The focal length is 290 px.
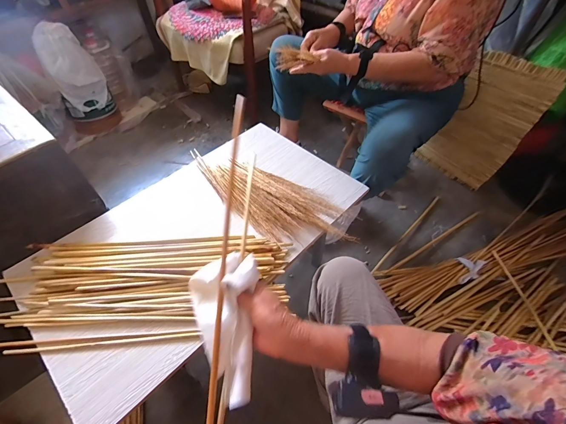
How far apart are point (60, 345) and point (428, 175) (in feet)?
4.228

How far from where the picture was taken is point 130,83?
1.444 meters

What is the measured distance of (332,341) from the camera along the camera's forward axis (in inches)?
14.21

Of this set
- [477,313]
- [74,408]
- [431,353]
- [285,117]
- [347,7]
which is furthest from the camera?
[285,117]

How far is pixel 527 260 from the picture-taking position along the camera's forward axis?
0.926m

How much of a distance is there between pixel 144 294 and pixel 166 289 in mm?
43

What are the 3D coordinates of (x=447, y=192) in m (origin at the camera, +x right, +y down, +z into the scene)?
(0.669, -0.079, 1.201)

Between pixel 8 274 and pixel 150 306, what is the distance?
0.339 meters

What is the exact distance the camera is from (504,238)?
37.55 inches

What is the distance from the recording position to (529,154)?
1.102 metres

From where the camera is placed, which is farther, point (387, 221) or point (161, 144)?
point (161, 144)

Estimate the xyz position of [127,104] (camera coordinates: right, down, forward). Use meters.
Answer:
(-0.784, -0.540, 1.481)

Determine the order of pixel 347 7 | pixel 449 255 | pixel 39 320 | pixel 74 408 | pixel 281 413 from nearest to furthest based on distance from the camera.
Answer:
pixel 74 408
pixel 39 320
pixel 281 413
pixel 347 7
pixel 449 255

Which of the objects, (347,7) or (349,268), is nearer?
(349,268)

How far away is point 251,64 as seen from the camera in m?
1.182

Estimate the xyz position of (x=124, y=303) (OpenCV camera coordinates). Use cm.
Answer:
(-32.0, 18.5, 59.3)

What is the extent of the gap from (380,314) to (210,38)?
3.828 feet

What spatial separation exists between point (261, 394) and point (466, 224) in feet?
2.859

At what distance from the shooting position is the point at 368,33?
0.835 meters

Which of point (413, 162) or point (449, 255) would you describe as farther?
point (413, 162)

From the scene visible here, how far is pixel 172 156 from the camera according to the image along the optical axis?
4.199 ft

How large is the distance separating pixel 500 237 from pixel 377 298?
0.712 meters

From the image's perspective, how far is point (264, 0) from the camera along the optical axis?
134.5cm
